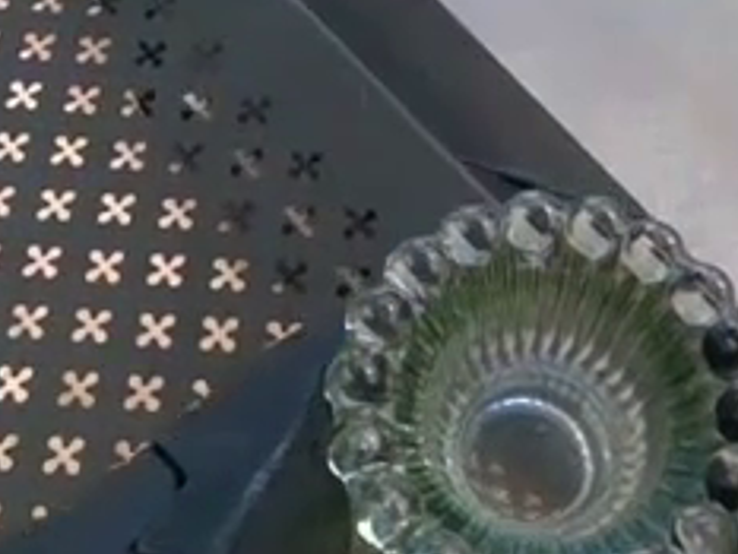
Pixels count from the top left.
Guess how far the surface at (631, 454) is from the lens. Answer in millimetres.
approx. 87 millimetres
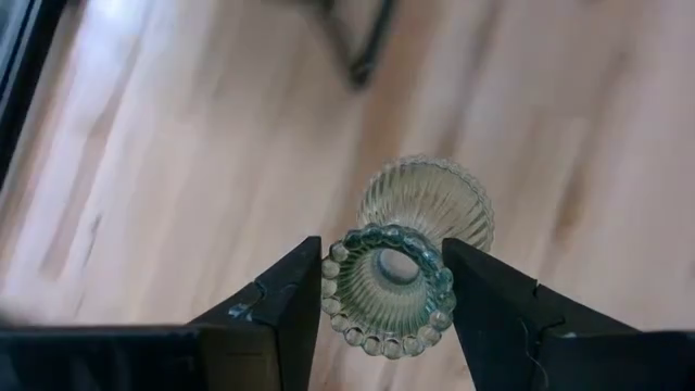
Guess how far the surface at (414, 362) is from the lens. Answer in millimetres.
approx. 289 millimetres
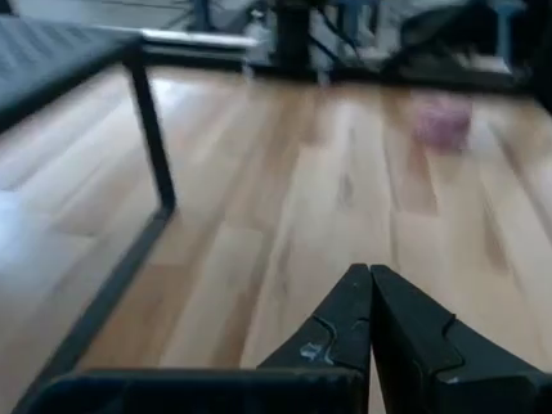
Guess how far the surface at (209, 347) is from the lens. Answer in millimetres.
approx. 244 millimetres
